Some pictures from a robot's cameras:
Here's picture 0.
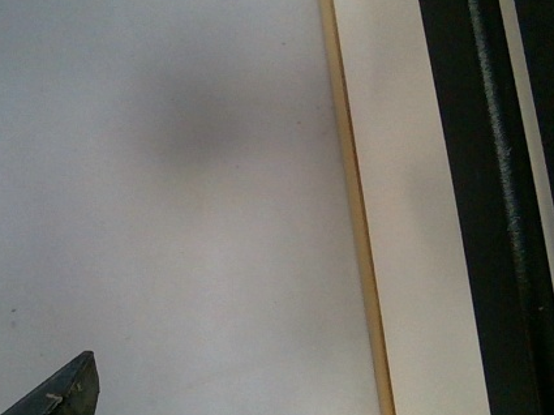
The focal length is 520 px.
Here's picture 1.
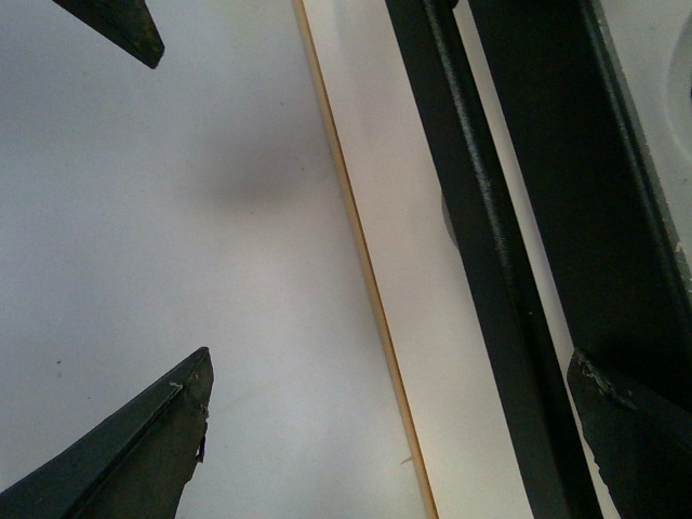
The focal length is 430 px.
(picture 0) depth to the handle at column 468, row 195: 9.1 centimetres
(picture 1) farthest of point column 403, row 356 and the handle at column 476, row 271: point column 403, row 356
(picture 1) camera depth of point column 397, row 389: 23.5 centimetres
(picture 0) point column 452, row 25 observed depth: 9.2 centimetres
